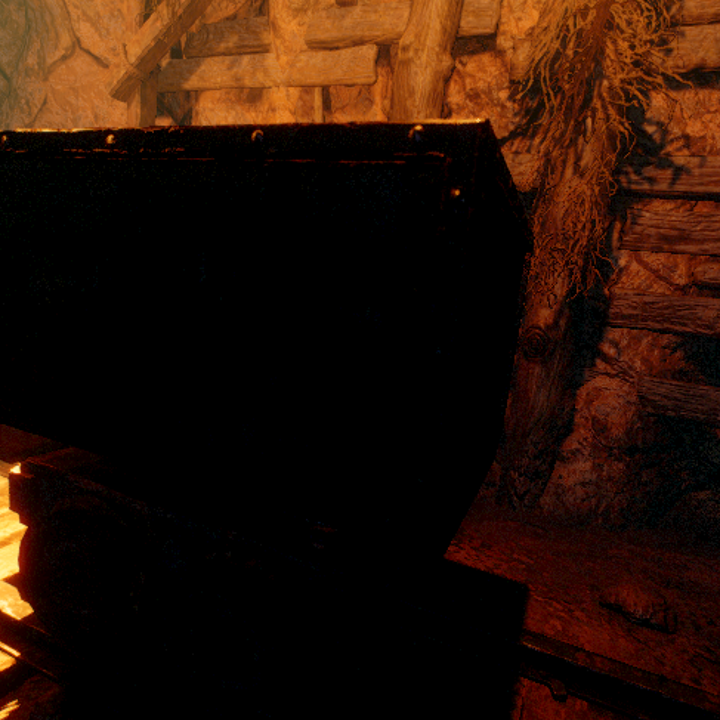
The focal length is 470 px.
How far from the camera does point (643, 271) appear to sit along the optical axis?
2.95 m

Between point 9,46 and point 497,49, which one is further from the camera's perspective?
point 9,46

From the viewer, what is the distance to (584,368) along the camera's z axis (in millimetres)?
3084

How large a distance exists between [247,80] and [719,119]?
3369 mm

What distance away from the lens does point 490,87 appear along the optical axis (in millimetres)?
3372

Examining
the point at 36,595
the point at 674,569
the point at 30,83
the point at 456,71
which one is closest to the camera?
the point at 36,595

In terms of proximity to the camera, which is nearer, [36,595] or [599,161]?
[36,595]

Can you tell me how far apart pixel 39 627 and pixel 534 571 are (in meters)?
2.04

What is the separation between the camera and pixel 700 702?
1353mm

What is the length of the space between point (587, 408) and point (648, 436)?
0.41 m

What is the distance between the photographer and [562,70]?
8.37ft

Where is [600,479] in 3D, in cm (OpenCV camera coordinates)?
(152, 76, 290)

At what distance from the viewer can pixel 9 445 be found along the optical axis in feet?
5.11

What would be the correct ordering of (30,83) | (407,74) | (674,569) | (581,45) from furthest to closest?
(30,83) → (407,74) → (581,45) → (674,569)

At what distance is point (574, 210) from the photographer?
104 inches

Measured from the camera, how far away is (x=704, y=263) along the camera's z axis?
9.21ft

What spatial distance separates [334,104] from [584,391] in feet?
9.70

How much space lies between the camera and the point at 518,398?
3.01 meters

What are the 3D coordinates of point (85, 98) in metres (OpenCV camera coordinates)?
(-2.81, -2.67, 5.07)

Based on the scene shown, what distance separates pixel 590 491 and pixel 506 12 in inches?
125

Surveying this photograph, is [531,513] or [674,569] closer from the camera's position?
[674,569]

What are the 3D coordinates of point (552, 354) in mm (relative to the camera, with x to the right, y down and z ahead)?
(1179, -29, 2850)

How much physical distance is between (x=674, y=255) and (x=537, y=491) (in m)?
1.70
